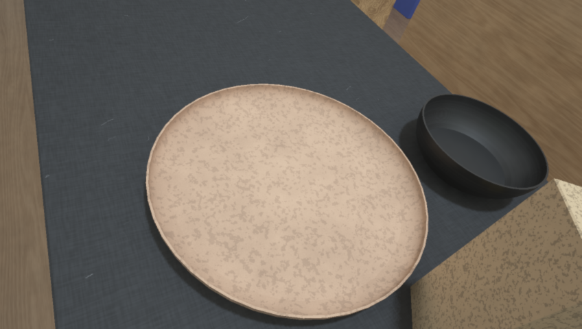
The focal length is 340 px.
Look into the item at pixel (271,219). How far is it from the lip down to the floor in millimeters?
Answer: Approx. 18 mm
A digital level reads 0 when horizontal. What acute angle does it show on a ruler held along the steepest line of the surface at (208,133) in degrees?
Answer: Approx. 0°
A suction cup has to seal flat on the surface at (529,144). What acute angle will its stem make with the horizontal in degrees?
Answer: Approx. 6°
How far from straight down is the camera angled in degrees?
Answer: Approx. 43°
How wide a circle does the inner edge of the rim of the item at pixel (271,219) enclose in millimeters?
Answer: Approx. 257 mm
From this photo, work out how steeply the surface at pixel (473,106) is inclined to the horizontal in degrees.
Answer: Approx. 82°
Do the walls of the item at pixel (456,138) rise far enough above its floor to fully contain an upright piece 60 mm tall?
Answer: Nope
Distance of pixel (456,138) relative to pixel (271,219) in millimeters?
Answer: Approx. 285 mm
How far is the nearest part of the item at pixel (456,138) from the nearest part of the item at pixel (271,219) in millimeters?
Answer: Approx. 25 mm
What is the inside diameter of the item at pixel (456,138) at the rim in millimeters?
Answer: Approx. 146 mm
